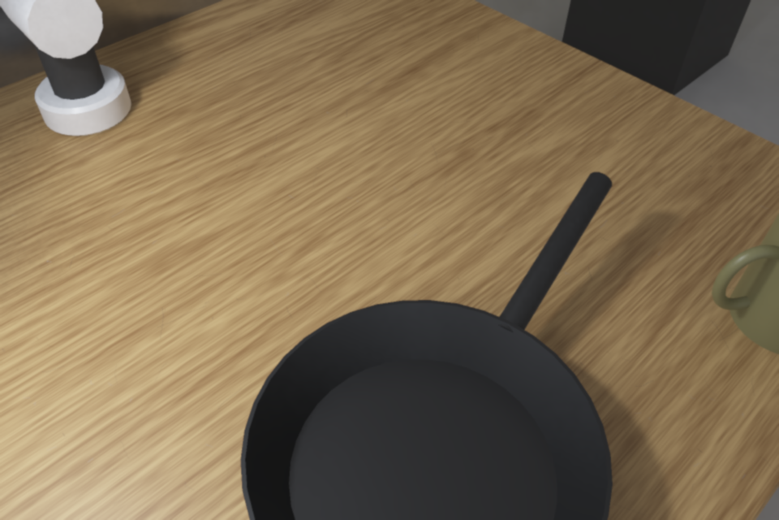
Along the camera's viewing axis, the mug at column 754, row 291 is 55.0 cm out.
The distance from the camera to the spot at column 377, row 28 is 89.7 cm.
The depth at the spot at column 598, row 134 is 75.1 cm.
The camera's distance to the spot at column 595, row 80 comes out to 82.0 cm.
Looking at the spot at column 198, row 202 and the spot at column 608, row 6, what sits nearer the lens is the spot at column 198, row 202.
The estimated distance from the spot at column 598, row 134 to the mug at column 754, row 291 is 26.5 cm.
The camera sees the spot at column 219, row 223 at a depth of 65.3 cm.
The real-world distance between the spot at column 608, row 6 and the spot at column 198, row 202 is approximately 189.0 cm.
